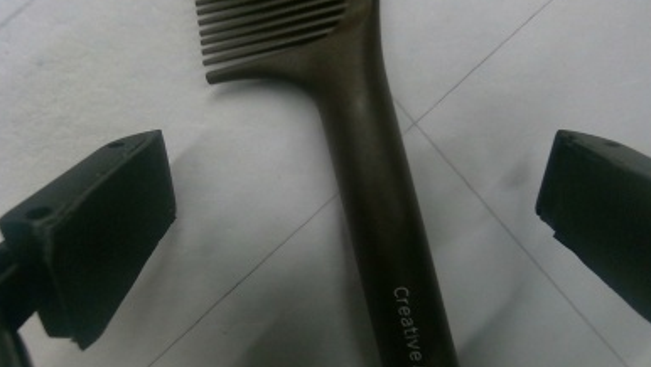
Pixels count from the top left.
Prompt: Which is closest to the camera between the point at (403, 258) and the point at (334, 221)?
Response: the point at (403, 258)

Prompt: What distance separates the point at (194, 41) from the camera? No need to be exact. Say it as you would aloud.
Response: ten centimetres

Prompt: What's the camera's distance to the comb at (371, 167)? No need to be exact. Say it as you would aloud.
Response: eight centimetres

Prompt: Compare the point at (388, 261) with the point at (218, 280): which one is closer to the camera?
Response: the point at (388, 261)

Prompt: Measure how far the point at (462, 226) and the comb at (371, 167) are from each other. No need to be exact. Say it as you would aloud.
Response: four centimetres

Prompt: Find the distance between the point at (462, 226) and the camera. No need to be exact. Say it as you would aloud.
Response: ten centimetres

